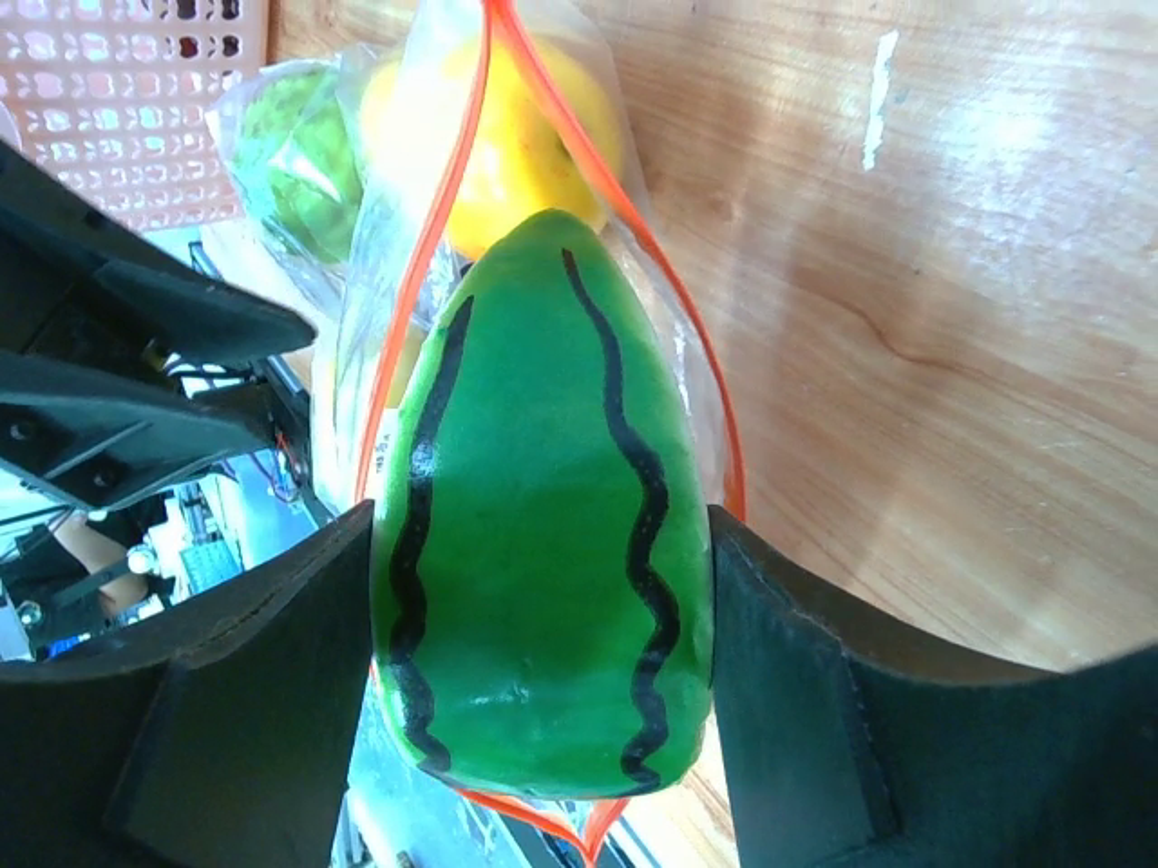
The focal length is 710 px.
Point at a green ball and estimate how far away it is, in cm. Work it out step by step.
Position in the image: (295, 163)
Opposite edges: (275, 82), (314, 255)
Size in pixels = sqrt((314 - 275)^2 + (255 - 82)^2) = 177 px
True size: about 6.4 cm
Depth = focal length * true size / size in pixels = 710 * 6.4 / 177 = 25.7 cm
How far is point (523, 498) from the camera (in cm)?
12.1
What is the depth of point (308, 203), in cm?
26.3
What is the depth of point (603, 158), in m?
0.19
